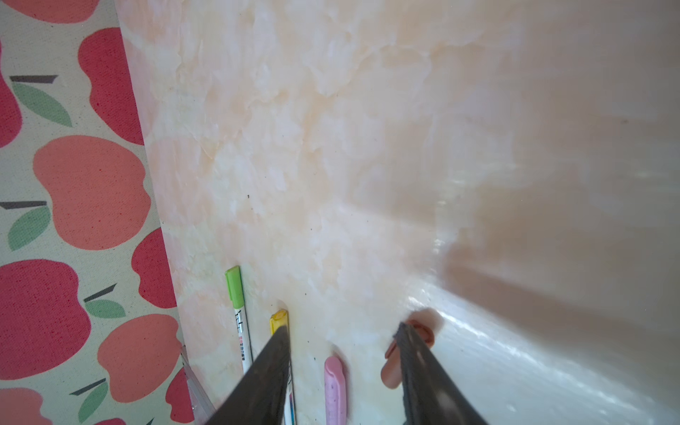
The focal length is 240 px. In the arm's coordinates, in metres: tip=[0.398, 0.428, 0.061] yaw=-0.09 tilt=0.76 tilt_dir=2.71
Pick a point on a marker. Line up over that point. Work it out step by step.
Marker: pixel (232, 273)
Spot straight below the gripper: (392, 290)
Gap right in the image ≈ -0.176 m
Gap up in the image ≈ -0.051 m (measured parallel to the ground, though from here the point appears above the landing spot)
Image right, in the arm's axes = (cos(yaw), sin(yaw)) = (cos(-0.09), sin(-0.09)) = (0.996, -0.090)
Image up, in the arm's axes = (-sin(yaw), cos(yaw)) = (0.090, 0.996)
Move = gap right × image right + gap up × image up = -0.176 × (0.996, -0.090) + (-0.051) × (0.090, 0.996) = (-0.180, -0.035) m
New position = tip + move = (0.398, 0.428) + (-0.180, -0.035) = (0.218, 0.393) m
Length of the move = √((-0.180)² + (-0.035)²) = 0.183 m
Lined up to begin with (within 0.02 m)? 0.183 ≥ 0.02, so no
